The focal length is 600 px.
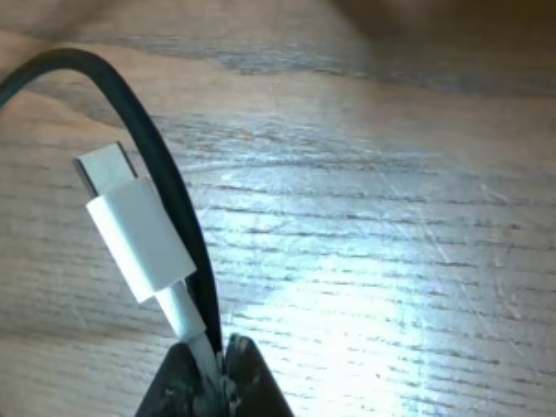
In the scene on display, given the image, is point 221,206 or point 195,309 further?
point 221,206

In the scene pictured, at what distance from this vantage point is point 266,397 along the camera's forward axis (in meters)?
0.07

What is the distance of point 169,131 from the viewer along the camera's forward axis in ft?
0.48

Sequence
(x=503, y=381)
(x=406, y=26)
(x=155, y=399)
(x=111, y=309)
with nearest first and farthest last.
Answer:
1. (x=155, y=399)
2. (x=406, y=26)
3. (x=503, y=381)
4. (x=111, y=309)

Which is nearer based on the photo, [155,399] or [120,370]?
[155,399]

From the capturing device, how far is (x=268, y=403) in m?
0.07

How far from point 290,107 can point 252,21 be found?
0.02 m

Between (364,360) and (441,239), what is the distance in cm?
3.9

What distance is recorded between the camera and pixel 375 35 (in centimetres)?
12.6

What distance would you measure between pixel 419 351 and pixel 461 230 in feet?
0.11

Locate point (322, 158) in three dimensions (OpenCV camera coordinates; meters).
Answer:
(0.010, -0.012, 0.139)

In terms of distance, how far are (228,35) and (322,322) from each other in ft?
0.25

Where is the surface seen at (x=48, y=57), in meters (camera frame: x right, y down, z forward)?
(-0.058, -0.038, 0.144)

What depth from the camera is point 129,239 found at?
87 millimetres

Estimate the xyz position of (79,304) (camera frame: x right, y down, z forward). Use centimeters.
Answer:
(-6.1, 2.9, 17.7)

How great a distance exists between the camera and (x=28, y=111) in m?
0.15

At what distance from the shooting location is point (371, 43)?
0.416 ft

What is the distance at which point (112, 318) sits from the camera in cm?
17.5

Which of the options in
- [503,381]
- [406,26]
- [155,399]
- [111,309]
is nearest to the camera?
[155,399]

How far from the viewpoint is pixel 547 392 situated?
14.8 centimetres

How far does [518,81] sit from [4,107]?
12.7 cm
